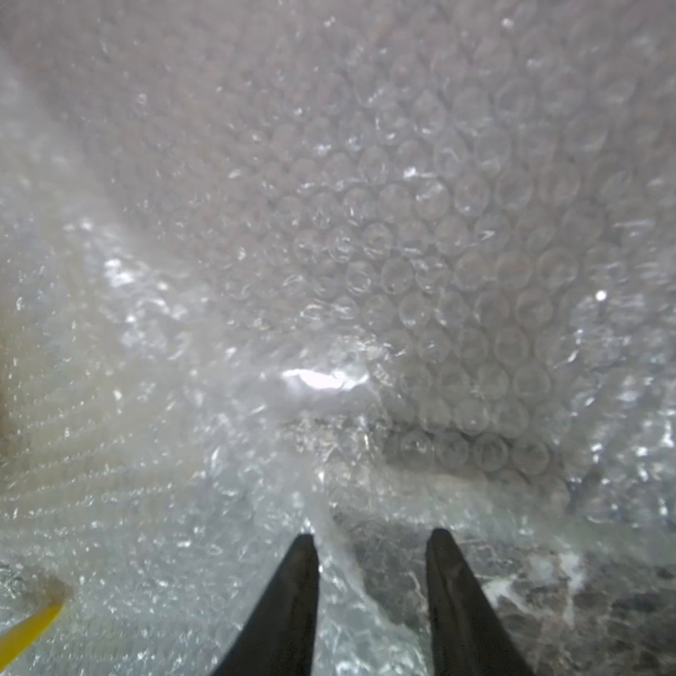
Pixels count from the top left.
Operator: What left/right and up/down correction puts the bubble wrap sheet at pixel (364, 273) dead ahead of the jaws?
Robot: Left 0.003 m, up 0.054 m.
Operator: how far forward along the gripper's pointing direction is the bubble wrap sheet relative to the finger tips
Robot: 0.043 m.
